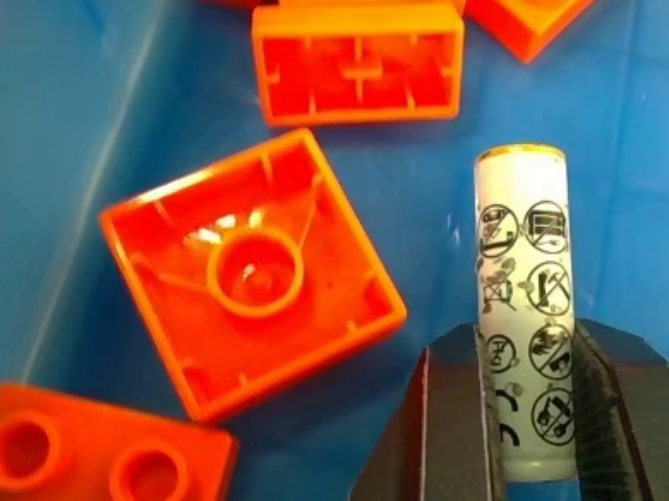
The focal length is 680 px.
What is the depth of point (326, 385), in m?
0.109
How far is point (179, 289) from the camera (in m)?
0.100
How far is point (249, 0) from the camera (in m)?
0.124
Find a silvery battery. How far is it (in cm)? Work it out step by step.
Position in the image: (524, 242)
Endpoints: (523, 144), (528, 480)
Size in the image = sqrt((528 - 523)**2 + (480 - 144)**2) = 336 px
Actual size ~ 5.1 cm
Distance from the camera = focal length * actual size / size in the image = 680 * 5.1 / 336 = 10.3 cm
